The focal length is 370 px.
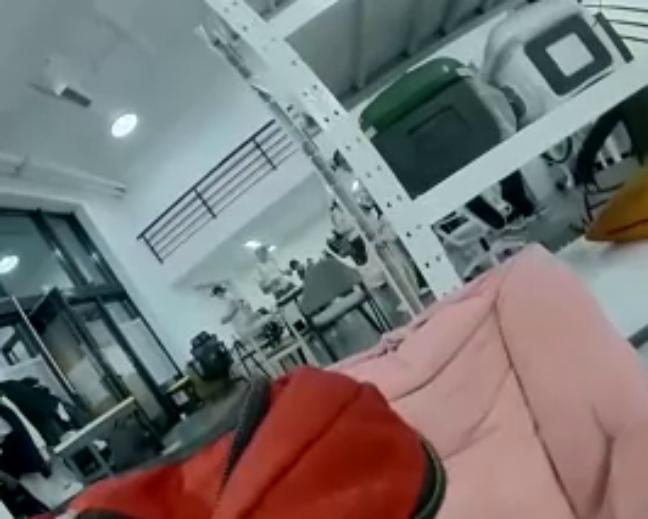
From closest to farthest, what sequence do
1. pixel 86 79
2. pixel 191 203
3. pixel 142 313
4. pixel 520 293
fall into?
pixel 520 293 → pixel 86 79 → pixel 142 313 → pixel 191 203

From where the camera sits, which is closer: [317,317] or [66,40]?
[317,317]

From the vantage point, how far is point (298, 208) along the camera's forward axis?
19.578 feet

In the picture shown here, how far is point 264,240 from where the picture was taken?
6.037 metres

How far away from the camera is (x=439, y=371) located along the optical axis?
587mm

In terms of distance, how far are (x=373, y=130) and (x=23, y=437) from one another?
304.5 cm

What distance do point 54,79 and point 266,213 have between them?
353.2cm

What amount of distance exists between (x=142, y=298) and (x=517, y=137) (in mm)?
5518

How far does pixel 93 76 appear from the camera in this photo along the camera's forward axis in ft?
13.552

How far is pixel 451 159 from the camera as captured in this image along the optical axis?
2.568ft

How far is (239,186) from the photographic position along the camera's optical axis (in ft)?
19.213

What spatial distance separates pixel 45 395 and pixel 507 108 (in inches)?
135.70

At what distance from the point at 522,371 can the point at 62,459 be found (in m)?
2.865

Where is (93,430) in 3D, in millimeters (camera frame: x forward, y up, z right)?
(1934, -1104, -1518)

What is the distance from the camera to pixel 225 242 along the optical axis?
5.847 metres

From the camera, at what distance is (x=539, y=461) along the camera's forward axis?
0.497 metres

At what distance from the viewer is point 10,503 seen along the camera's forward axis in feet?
4.982

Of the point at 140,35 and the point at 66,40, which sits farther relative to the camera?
the point at 140,35

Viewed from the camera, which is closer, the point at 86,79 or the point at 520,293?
the point at 520,293

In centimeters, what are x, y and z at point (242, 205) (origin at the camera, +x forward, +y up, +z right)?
(588.4, 87.8, -125.6)

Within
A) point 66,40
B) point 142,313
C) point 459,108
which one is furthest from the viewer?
point 142,313

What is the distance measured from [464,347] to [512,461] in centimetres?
19.5

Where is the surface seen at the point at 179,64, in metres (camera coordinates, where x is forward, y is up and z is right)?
(4.838, 2.821, -1.826)
